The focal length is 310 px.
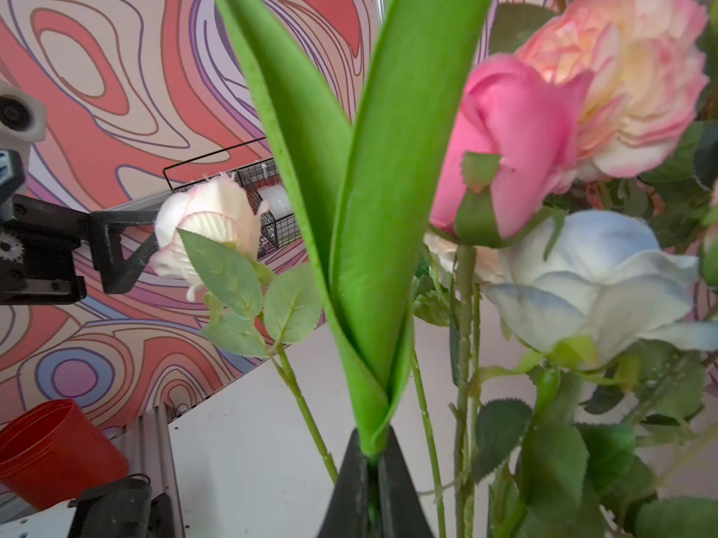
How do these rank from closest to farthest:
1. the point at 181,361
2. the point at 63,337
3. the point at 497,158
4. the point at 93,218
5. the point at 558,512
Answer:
the point at 497,158 → the point at 558,512 → the point at 93,218 → the point at 63,337 → the point at 181,361

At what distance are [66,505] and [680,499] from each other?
535 millimetres

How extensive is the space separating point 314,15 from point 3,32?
46.9cm

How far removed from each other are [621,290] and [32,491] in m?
0.71

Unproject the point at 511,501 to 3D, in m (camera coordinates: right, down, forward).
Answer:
(0.072, 0.102, 0.141)

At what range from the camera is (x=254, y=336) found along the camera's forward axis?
200 mm

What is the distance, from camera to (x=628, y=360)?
12.0 centimetres

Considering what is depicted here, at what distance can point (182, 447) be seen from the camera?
57.1cm

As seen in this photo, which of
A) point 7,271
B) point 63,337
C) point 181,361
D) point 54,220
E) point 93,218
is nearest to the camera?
point 7,271

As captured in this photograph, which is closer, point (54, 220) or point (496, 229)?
point (496, 229)

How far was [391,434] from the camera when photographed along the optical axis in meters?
0.09

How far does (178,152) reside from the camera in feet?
1.84

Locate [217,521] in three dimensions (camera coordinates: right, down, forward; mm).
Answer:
(-204, 345, 452)

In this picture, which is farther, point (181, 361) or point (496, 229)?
point (181, 361)

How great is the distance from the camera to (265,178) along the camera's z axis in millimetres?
629

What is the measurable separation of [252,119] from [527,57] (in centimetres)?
58.8

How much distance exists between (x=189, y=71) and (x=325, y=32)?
11.18 inches

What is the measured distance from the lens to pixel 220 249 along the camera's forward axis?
17.2 cm

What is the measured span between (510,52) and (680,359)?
0.15 metres

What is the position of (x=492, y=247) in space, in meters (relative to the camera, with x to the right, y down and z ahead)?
(0.049, -0.007, 0.111)

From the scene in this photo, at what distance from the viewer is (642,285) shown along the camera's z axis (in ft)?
0.32

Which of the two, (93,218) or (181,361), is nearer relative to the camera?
(93,218)

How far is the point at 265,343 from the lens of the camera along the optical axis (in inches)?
7.85
